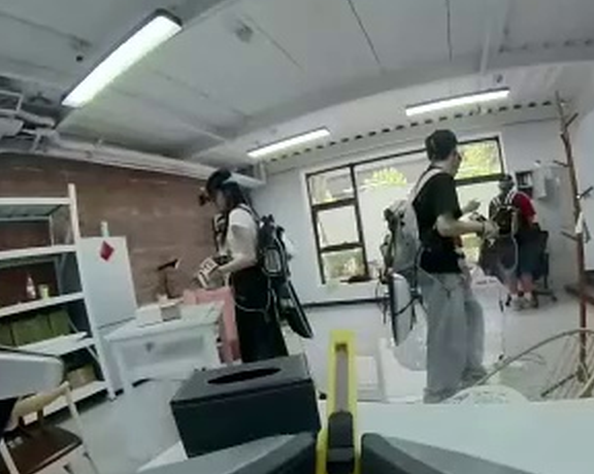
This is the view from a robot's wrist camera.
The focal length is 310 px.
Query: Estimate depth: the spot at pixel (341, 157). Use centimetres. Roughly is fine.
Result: 521
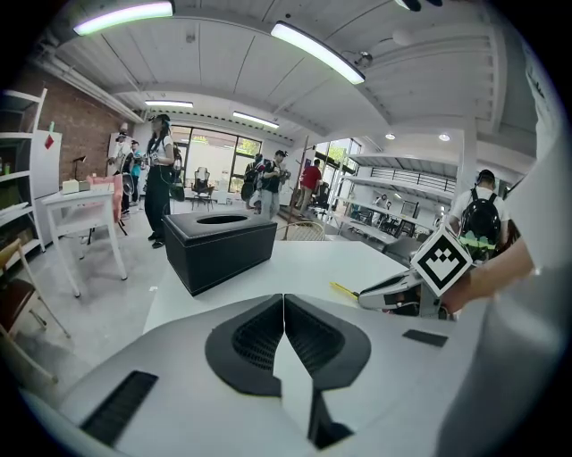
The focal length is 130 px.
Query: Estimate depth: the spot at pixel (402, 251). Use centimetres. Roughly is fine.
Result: 138
